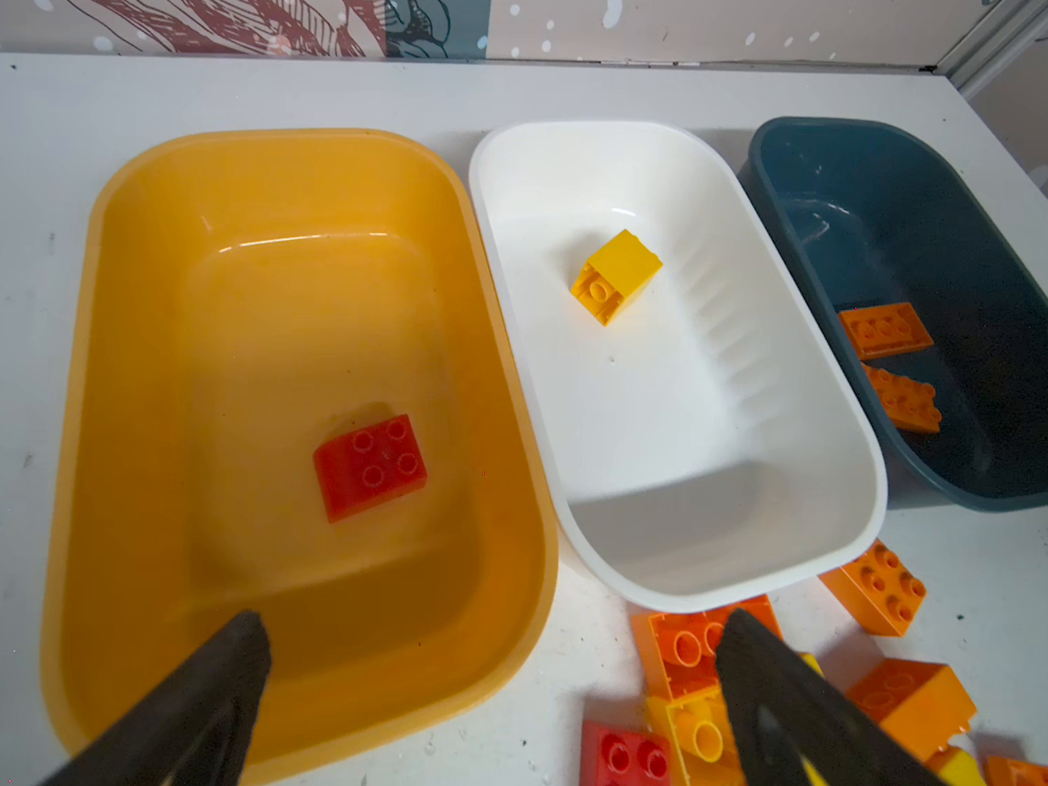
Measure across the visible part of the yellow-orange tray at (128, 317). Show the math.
Actual size ≈ 16.9 cm
Opposite edges: (63, 437), (545, 481)
Size in pixels = √((545 − 63)² + (481 − 437)²) = 484 px
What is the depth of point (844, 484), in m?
0.22
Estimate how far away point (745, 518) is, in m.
0.26
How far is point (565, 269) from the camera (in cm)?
30.4
